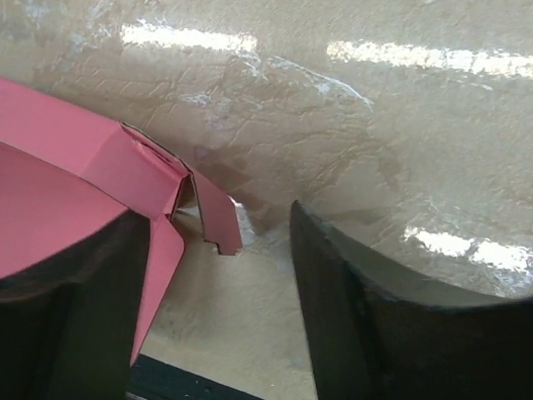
Question: Left of the end effector or right of it, where's the paper box at pixel (3, 205)?
Answer: left

Question: Along the approach direction, how far is the paper box at pixel (3, 205) past the fingertips in centimetres? Digits only.
Answer: 3.9

